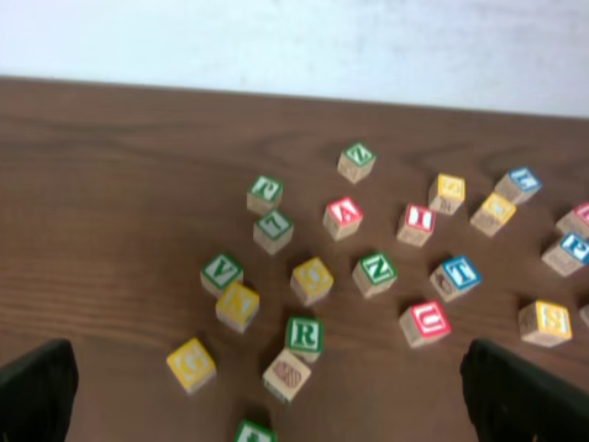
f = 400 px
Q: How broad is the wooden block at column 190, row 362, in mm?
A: 30 mm
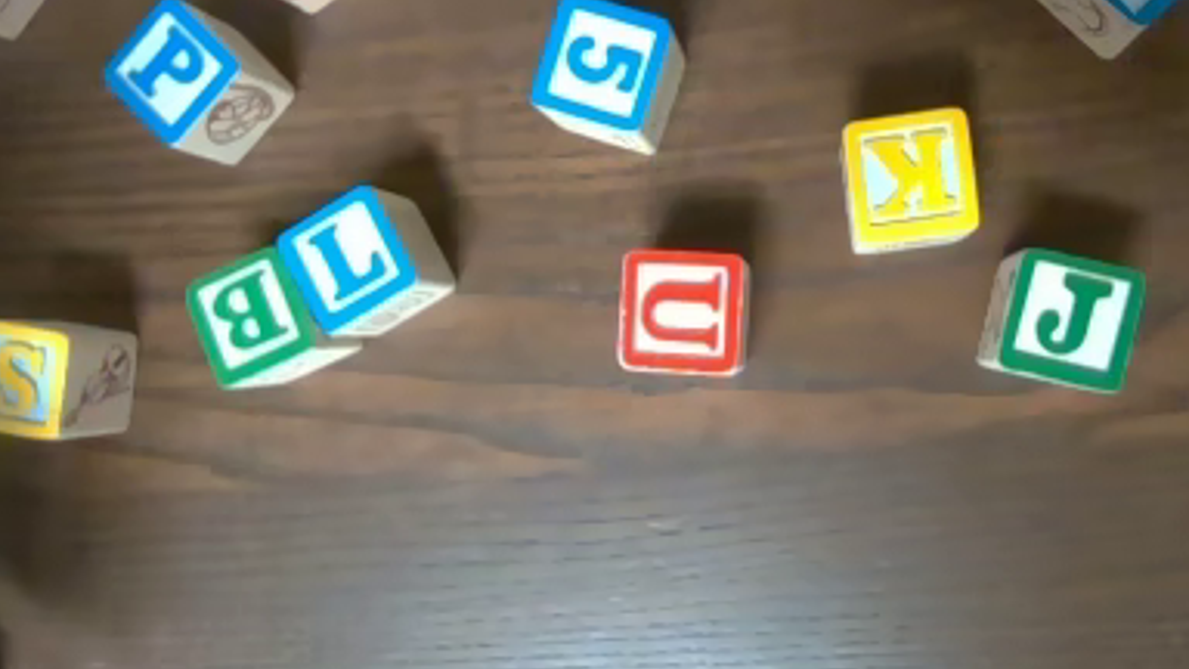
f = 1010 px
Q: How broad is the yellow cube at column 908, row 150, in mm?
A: 31 mm
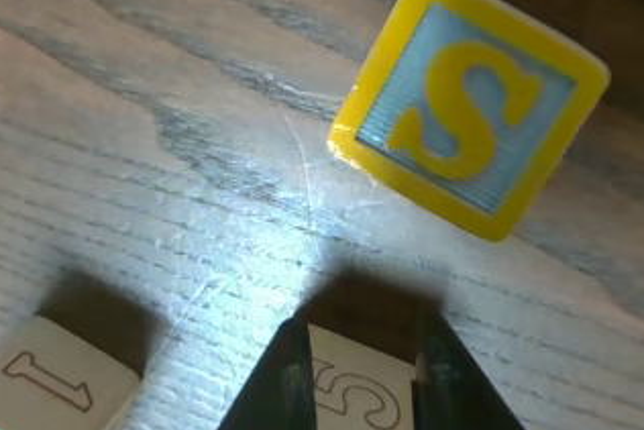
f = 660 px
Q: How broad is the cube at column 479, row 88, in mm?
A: 30 mm
